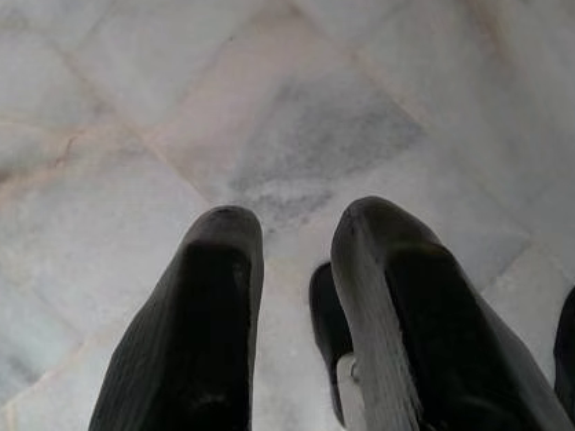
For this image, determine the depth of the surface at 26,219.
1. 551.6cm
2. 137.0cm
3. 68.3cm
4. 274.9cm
3. 68.3cm
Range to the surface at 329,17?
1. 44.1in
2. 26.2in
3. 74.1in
2. 26.2in
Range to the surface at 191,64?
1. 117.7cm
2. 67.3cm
2. 67.3cm
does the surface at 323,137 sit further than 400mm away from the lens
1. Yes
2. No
1. Yes
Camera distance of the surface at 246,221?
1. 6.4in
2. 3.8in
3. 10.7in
2. 3.8in
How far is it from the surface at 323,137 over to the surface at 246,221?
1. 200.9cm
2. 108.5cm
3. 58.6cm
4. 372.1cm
3. 58.6cm
